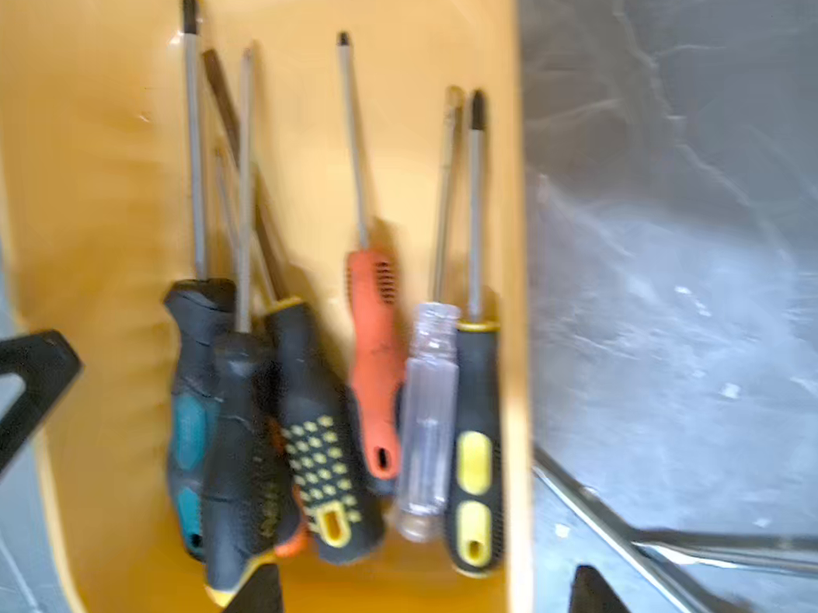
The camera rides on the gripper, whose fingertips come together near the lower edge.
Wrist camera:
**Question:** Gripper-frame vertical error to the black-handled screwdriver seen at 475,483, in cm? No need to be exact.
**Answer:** 4 down

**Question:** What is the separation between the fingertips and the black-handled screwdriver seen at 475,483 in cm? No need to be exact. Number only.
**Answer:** 8

